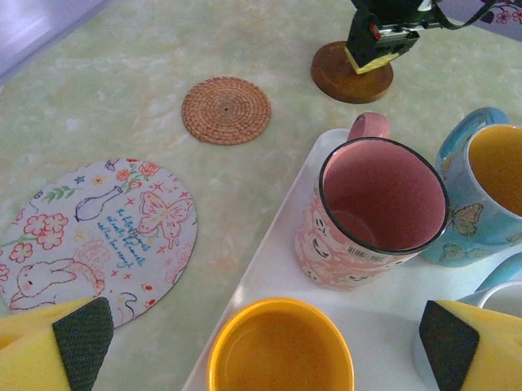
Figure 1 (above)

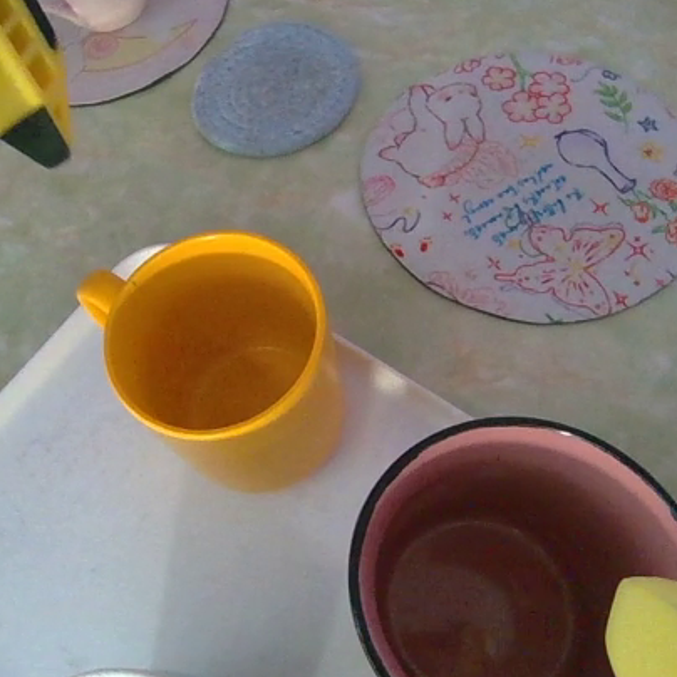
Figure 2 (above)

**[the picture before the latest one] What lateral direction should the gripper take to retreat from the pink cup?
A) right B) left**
B

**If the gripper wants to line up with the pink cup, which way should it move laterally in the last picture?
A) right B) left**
A

